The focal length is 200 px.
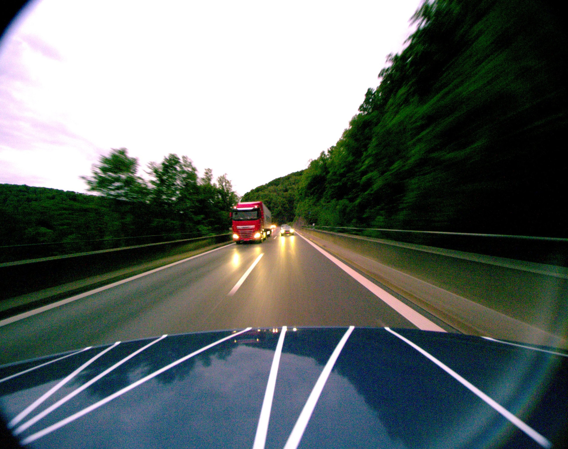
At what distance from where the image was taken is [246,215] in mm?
19390

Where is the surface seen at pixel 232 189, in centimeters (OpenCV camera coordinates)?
(-1842, -1300, 6998)

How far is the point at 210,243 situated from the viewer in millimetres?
15567

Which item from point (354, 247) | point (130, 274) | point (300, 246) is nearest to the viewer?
point (130, 274)

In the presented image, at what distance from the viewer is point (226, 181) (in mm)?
62268

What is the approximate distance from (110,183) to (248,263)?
42.7 metres

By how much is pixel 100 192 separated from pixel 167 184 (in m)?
11.8

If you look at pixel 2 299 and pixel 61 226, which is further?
pixel 61 226

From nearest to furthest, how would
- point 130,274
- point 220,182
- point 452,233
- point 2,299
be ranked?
point 2,299 → point 130,274 → point 452,233 → point 220,182

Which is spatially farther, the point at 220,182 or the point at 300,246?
the point at 220,182

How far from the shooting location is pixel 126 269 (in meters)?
7.35

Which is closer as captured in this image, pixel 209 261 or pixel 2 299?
pixel 2 299

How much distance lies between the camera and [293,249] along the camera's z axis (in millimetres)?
12979

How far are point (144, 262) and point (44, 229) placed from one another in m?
42.6

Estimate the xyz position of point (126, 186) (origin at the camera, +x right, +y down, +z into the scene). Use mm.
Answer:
(-29549, -7487, 37186)

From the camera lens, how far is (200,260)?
10.3 m

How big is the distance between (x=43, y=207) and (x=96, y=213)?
1099 centimetres

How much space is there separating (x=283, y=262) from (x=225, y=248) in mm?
7765

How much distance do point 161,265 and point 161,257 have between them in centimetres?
120

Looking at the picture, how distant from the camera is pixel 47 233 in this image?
1340 inches

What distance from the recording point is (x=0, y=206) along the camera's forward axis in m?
31.9

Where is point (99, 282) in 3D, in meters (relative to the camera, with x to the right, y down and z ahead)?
(-5.55, 1.68, 5.95)

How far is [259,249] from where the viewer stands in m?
14.0
